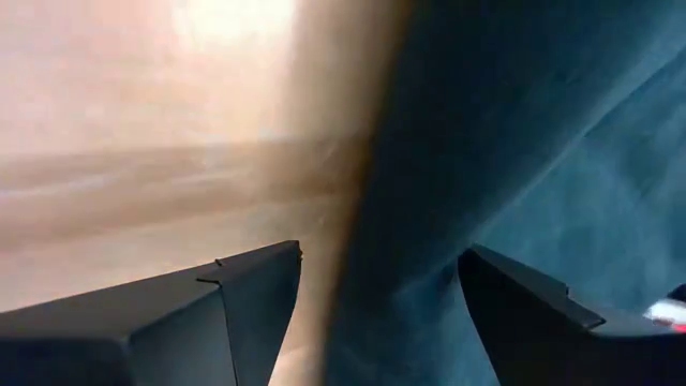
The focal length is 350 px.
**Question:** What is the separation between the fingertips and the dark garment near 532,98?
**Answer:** Approximately 62mm.

